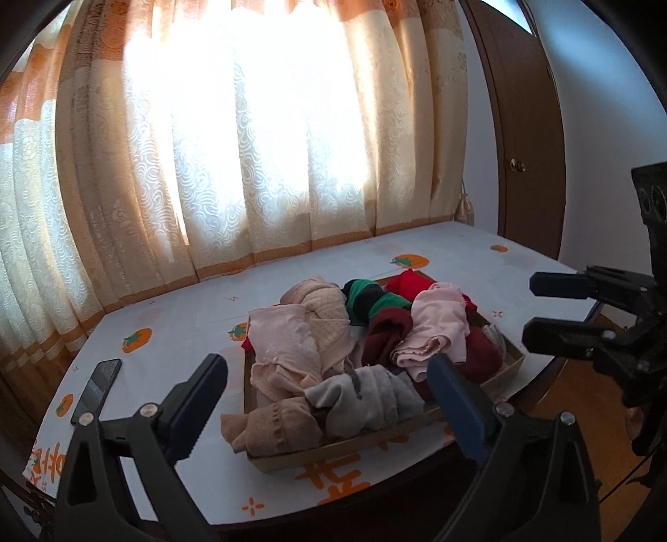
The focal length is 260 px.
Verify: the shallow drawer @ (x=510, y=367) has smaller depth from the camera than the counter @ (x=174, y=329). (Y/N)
Y

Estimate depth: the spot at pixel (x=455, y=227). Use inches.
26.0

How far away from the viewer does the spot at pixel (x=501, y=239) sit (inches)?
20.9

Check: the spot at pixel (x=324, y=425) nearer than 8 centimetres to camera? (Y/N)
N

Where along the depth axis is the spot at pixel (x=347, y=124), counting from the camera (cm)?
51.3

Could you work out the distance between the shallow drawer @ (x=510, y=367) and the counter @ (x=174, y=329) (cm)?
49.2

